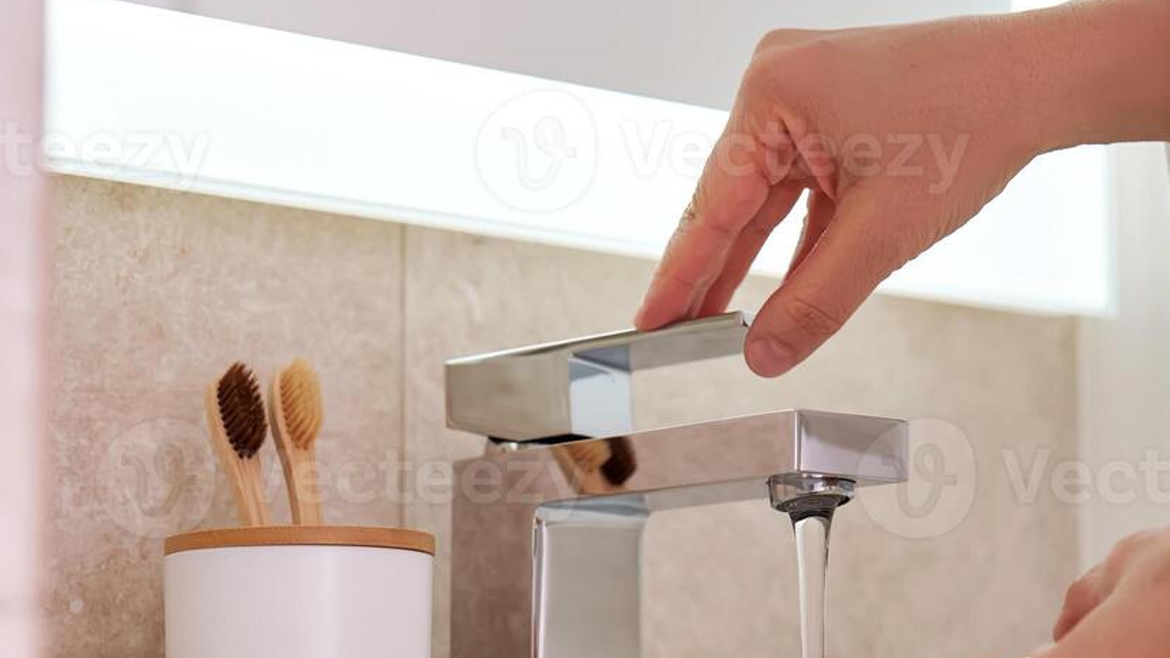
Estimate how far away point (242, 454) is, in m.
0.651
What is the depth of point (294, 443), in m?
0.653
